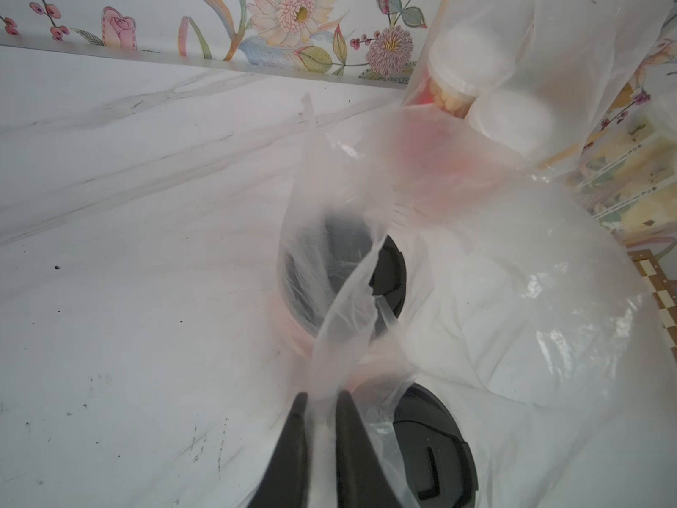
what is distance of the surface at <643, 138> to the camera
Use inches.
18 in.
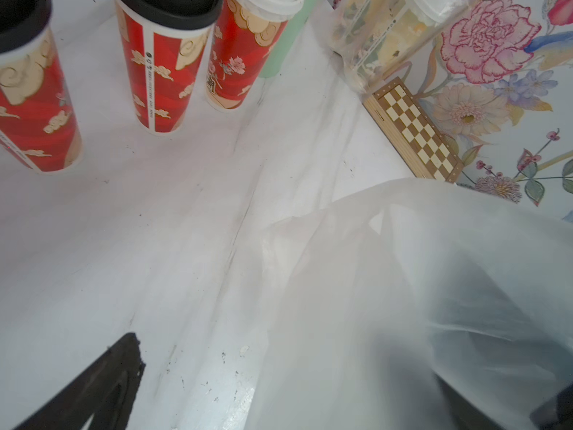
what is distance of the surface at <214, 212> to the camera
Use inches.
12 in.
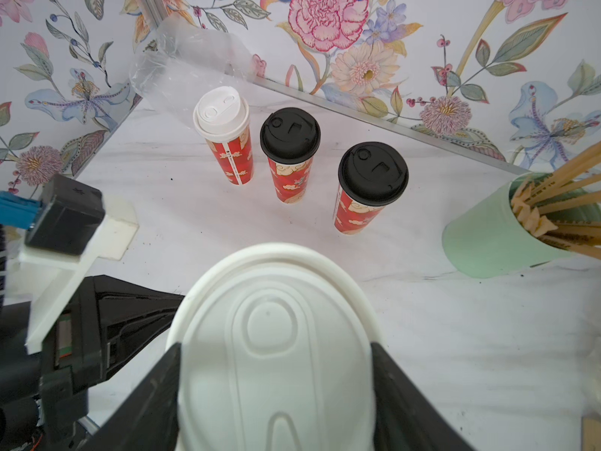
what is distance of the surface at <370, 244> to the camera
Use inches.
19 in.
